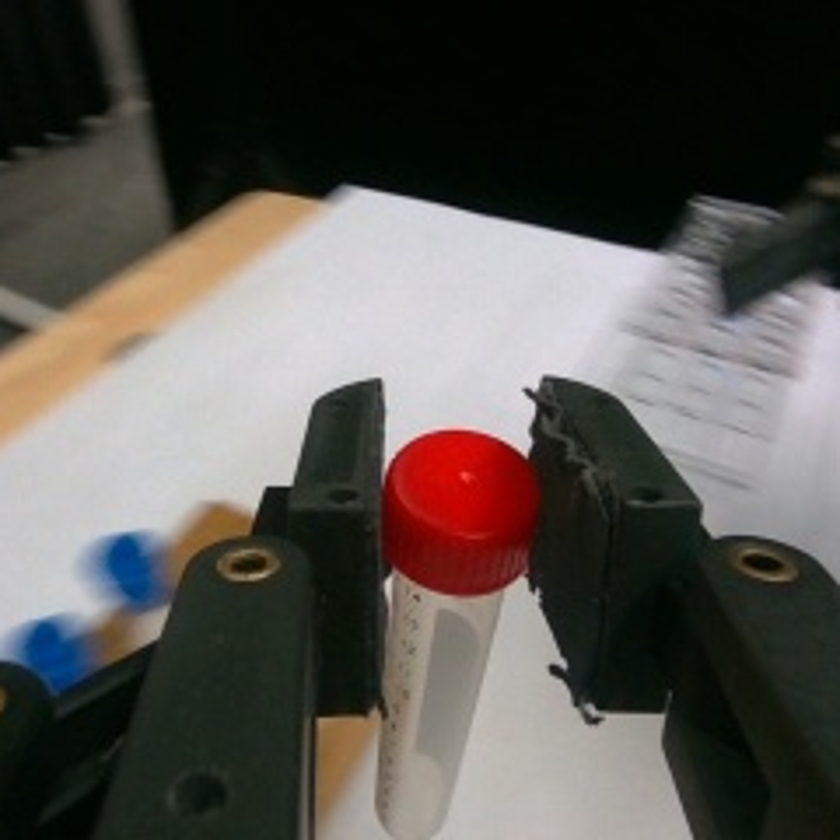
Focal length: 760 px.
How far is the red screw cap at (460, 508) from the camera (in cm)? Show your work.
Physical span ≈ 2.0 cm
Opposite edges: (460, 432), (460, 593)
Apparent span = 593 - 432 = 161 px
Distance from the camera = focal length × physical span / apparent span = 760 × 2.0 / 161 = 9.4 cm
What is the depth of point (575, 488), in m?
0.082
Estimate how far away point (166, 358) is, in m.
0.465
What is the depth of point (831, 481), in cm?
38.0
